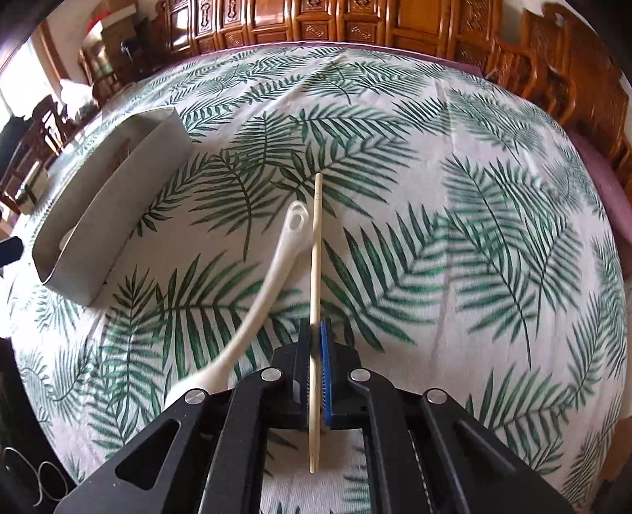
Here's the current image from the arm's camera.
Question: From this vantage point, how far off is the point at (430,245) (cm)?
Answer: 14.9

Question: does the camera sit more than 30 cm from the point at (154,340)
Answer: no

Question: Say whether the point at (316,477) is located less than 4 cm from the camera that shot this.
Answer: no

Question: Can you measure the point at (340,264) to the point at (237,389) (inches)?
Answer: 3.8

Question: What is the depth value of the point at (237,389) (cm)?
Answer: 7.0

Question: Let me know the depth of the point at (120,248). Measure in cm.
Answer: 16.8

